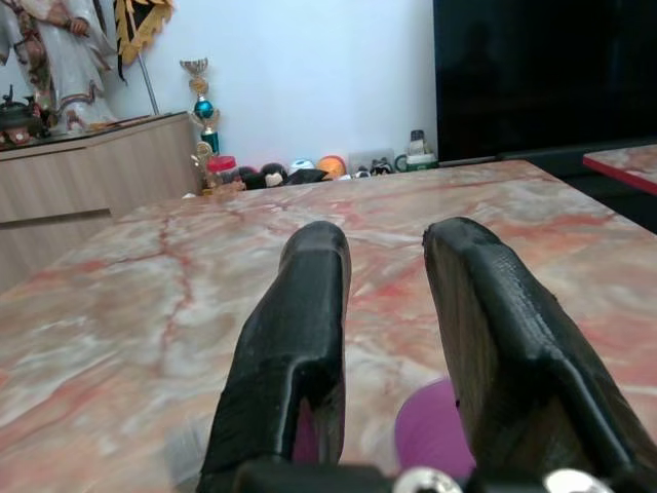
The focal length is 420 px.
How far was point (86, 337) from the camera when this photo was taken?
0.446 meters

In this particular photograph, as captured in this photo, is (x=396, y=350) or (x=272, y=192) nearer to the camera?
(x=396, y=350)

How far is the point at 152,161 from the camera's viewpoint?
1.203 meters

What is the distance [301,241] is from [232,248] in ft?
1.872

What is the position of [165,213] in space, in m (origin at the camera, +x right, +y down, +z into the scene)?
(-0.357, -0.066, 0.875)

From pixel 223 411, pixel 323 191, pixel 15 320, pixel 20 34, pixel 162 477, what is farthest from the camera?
pixel 20 34

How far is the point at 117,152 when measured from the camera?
1.045 meters

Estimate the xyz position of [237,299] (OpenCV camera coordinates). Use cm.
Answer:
(-11.0, 6.5, 47.7)

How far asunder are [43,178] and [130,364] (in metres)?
0.828

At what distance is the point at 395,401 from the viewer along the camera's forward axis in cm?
30.1

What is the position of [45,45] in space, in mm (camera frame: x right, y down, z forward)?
(-851, -590, 1194)

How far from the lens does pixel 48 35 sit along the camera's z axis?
1.185 metres

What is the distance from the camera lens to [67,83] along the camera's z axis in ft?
3.991

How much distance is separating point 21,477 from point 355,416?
0.239 m

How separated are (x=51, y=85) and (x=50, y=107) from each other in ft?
0.216

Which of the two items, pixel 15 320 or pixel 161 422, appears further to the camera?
pixel 15 320

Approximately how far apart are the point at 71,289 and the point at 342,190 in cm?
52.2

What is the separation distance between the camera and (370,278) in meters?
0.481

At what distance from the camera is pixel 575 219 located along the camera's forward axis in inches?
22.31

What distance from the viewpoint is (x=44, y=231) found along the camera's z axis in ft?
3.432

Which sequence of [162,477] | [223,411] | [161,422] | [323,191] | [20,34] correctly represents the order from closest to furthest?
[223,411], [162,477], [161,422], [323,191], [20,34]

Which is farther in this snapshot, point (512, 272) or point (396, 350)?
point (396, 350)

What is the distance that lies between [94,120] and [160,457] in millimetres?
1290
